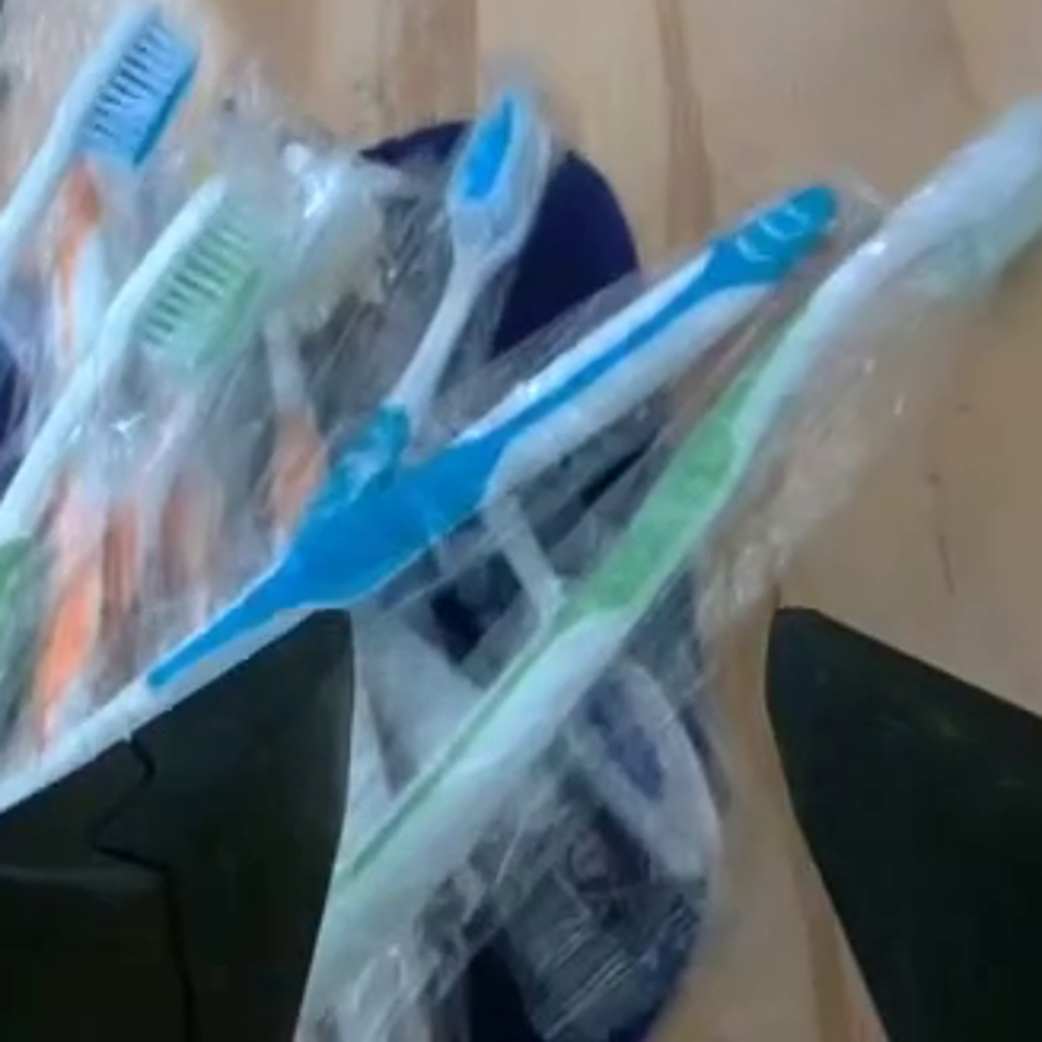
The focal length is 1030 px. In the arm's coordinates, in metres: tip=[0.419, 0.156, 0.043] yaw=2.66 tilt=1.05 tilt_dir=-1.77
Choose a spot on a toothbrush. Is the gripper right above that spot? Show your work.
Toothbrush: pixel (979, 211)
Where the gripper would land: (650, 753)
Gap right in the image ≈ 0.060 m
Gap up in the image ≈ 0.073 m
Image right, in the arm's axes = (cos(yaw), sin(yaw)) = (cos(2.66), sin(2.66)) = (-0.886, 0.463)
Image up, in the arm's axes = (-sin(yaw), cos(yaw)) = (-0.463, -0.886)
Move = gap right · image right + gap up · image up = 0.060 · (-0.886, 0.463) + 0.073 · (-0.463, -0.886) = (-0.087, -0.037) m
Target = tip + move = (0.419, 0.156) + (-0.087, -0.037) = (0.332, 0.119) m
Length of the move = √((-0.087)² + (-0.037)²) = 0.095 m
Lined up (within 0.02 m)? 0.095 ≥ 0.02, so no
